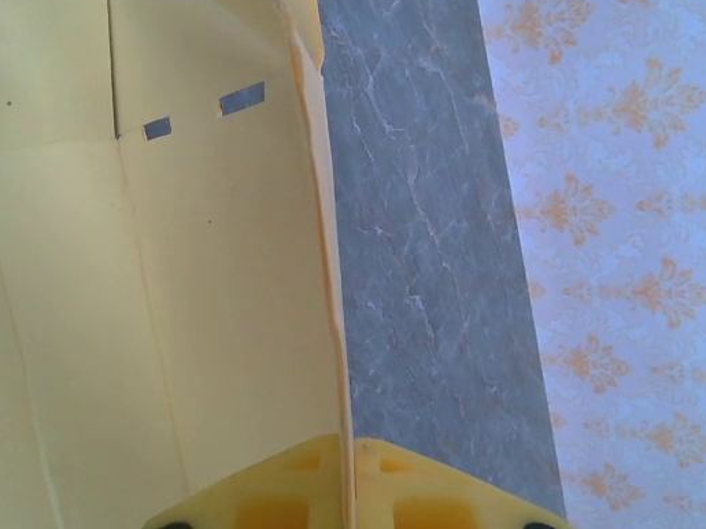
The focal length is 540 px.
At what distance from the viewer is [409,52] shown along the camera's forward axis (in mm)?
298

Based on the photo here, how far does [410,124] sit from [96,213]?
0.189 m

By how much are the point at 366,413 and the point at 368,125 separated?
146 millimetres

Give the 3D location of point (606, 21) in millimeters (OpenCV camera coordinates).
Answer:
(167, -161, 349)

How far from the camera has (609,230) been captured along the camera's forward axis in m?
0.409

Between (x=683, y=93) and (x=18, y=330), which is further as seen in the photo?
(x=683, y=93)

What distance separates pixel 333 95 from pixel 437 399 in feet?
0.620

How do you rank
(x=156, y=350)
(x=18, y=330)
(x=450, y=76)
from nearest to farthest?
1. (x=18, y=330)
2. (x=156, y=350)
3. (x=450, y=76)

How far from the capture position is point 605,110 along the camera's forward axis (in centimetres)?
37.3

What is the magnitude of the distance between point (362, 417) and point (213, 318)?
0.124m

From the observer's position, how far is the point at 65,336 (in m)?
0.155

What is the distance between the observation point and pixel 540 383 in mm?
464

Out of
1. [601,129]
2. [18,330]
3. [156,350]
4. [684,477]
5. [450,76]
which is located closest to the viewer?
[18,330]

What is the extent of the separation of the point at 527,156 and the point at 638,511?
14.16 inches

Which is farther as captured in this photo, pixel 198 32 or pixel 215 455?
pixel 215 455

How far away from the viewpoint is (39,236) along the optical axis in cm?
15.0

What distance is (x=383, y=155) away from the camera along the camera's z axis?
11.05 inches

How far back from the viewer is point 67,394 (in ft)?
0.516

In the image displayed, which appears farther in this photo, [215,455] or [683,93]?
[683,93]

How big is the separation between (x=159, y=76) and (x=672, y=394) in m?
0.455

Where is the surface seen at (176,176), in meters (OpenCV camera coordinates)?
(-0.055, -0.028, 0.167)

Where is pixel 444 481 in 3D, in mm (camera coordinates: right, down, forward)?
(13, 30, 74)

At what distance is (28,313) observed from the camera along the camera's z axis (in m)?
0.150
